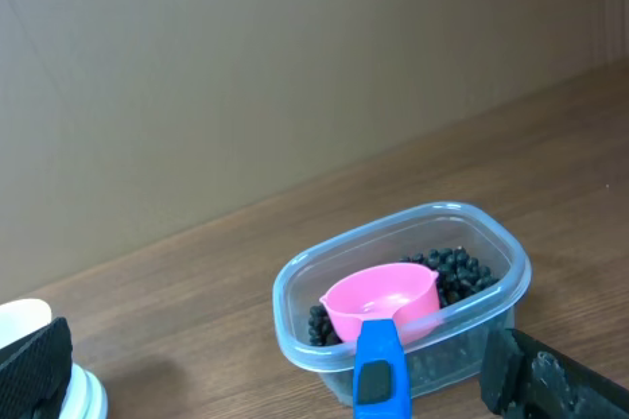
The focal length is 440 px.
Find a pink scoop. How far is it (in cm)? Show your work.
Location: (388, 291)
Opposite edges: (329, 314), (433, 282)
Apparent size = √((433 − 329)² + (314 − 282)²) = 109 px
Actual size ≈ 6.8 cm
Depth = focal length × actual size ÷ apparent size = 440 × 6.8 ÷ 109 = 27.4 cm
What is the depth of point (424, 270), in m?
0.28
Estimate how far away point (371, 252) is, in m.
0.34
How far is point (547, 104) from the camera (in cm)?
57.0
